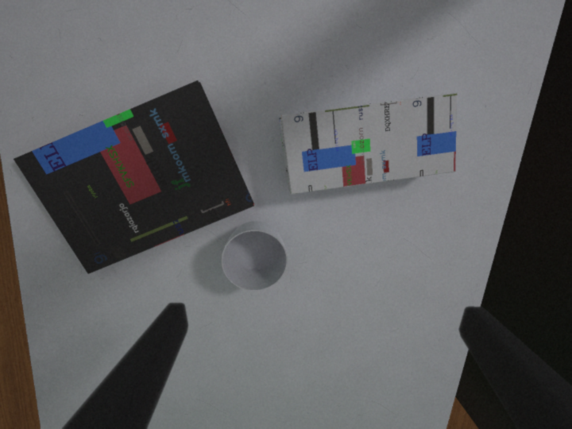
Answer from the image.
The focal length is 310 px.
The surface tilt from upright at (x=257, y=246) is 90 deg.
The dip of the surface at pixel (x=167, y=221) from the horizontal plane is 0 deg.
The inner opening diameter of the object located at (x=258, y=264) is 6.9 centimetres.
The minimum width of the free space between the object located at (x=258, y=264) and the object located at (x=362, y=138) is 4.7 centimetres.
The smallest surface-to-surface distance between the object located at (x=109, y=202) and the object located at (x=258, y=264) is 1.5 centimetres.
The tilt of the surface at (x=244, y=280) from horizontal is 87 deg.
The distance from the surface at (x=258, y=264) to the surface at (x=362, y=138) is 19.1 centimetres.
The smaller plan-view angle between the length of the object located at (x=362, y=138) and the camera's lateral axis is 7 deg.
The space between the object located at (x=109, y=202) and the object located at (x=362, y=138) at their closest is 4.4 centimetres.
